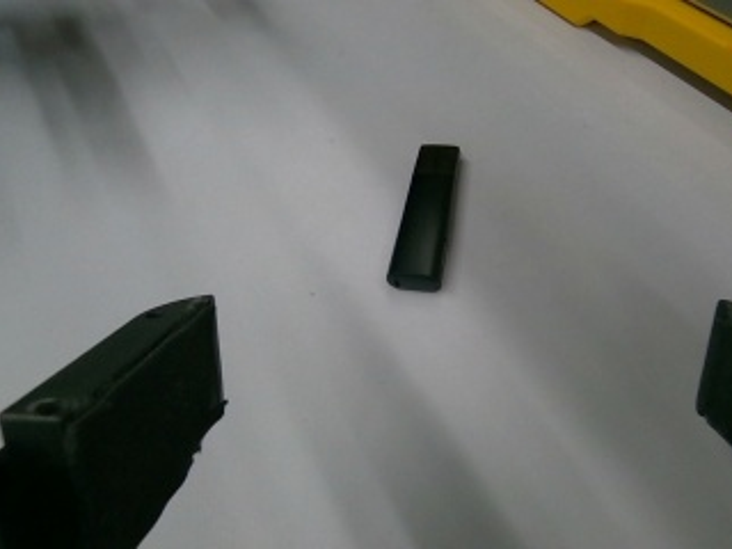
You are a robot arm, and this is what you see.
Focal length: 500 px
Estimate the distance from the camera to the surface at (515, 415). Answer in centimeters. No need to be exact. Digits only. -> 14
Would the surface at (277, 312) be more than 7 centimetres from the camera in this shot? -> Yes.
What's the camera's distance to the surface at (357, 385) (centimeters)? No need to be exact. Digits only. -> 16
